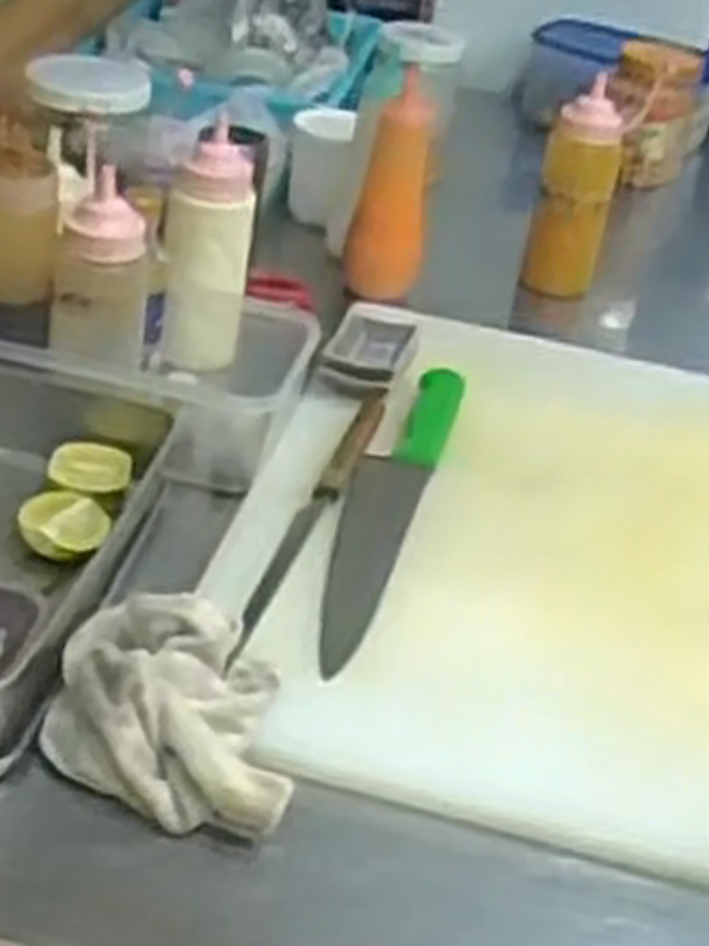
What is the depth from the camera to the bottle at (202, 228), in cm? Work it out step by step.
Edges: (224, 114), (193, 372)
Physical size across the view ≈ 20.1 cm
Size in pixels = √((224 − 193)² + (372 − 114)²) = 260 px
Focal length ≈ 1610 px
Distance from the camera = focal length × physical size ÷ size in pixels = 1610 × 20.1 ÷ 260 = 124.5 cm
